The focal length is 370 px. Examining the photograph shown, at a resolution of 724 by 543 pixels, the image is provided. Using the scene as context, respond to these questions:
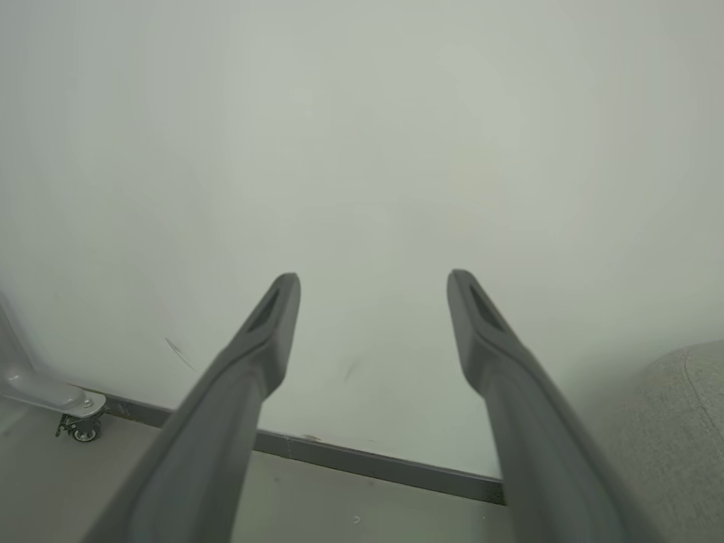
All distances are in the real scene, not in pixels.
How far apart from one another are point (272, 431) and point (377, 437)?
169 mm

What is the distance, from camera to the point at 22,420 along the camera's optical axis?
644 millimetres

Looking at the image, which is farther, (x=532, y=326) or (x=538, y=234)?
(x=532, y=326)

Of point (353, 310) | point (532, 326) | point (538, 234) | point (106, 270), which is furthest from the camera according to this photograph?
point (106, 270)

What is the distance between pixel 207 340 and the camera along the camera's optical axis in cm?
50.9

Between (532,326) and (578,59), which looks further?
(532,326)

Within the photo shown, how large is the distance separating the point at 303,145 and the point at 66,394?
58.7 cm

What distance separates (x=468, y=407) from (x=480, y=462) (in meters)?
0.10

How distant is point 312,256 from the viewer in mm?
402

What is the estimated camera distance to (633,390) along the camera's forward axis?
29.4cm

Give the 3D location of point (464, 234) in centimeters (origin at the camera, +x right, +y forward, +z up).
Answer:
(9.6, 34.7, 3.5)

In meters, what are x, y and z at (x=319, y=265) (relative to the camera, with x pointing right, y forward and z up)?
(-0.046, 0.406, 0.006)

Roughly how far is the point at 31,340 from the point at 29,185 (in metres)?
0.31

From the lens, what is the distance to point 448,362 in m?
0.42

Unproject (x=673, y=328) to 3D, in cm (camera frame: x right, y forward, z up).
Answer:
(28.1, 33.2, -5.1)

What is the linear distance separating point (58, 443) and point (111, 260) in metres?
0.37

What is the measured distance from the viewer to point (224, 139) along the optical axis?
36.6cm

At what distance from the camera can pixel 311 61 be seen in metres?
0.31

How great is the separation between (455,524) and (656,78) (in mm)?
529

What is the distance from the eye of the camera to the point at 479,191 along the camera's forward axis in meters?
0.33

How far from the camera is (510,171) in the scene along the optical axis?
31.0cm

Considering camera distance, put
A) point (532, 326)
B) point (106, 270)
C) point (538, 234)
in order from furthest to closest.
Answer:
point (106, 270), point (532, 326), point (538, 234)
